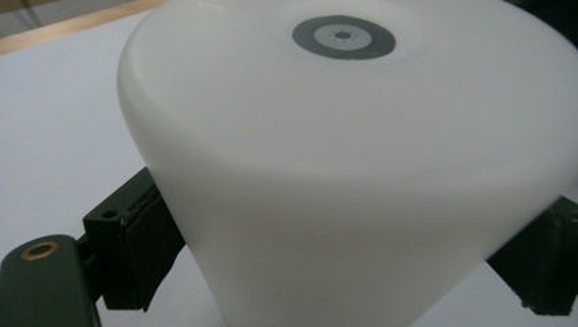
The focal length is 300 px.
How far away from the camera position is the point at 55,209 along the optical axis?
0.17 m

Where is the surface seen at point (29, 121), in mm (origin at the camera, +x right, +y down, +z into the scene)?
(-192, -31, 217)

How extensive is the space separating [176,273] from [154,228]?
0.288 ft

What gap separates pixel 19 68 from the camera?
264mm

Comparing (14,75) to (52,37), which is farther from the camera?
(52,37)

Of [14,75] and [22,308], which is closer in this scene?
[22,308]

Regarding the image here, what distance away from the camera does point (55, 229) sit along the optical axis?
16.1cm

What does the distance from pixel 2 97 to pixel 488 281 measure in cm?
36.0

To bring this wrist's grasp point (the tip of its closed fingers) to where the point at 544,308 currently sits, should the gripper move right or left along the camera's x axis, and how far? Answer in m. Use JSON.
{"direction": "right", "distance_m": 0.049}

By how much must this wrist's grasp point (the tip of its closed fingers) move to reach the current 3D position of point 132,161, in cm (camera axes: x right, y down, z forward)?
(-11.3, -0.9, 8.1)

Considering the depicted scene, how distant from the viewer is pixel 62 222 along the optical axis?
0.16 m

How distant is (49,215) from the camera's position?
0.547ft

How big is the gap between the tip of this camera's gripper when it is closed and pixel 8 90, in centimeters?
28.1

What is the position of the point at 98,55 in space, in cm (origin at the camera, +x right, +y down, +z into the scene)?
(-18.3, -10.4, 28.1)

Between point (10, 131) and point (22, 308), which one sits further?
point (10, 131)

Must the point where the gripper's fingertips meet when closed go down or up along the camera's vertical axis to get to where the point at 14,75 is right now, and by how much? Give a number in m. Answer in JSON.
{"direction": "up", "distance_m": 0.084}

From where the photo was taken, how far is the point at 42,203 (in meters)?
0.17

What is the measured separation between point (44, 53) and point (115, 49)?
2.53 inches

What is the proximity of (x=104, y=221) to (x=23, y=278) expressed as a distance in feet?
0.05

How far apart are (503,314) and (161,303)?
0.529 ft

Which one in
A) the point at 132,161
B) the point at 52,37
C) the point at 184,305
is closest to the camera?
the point at 184,305

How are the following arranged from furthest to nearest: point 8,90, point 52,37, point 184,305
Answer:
1. point 52,37
2. point 8,90
3. point 184,305

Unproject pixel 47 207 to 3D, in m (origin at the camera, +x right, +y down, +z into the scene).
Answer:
(-0.141, 0.026, 0.170)

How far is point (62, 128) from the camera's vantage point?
214 millimetres

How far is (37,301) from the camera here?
0.165ft

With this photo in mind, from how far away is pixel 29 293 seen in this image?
5.2 cm
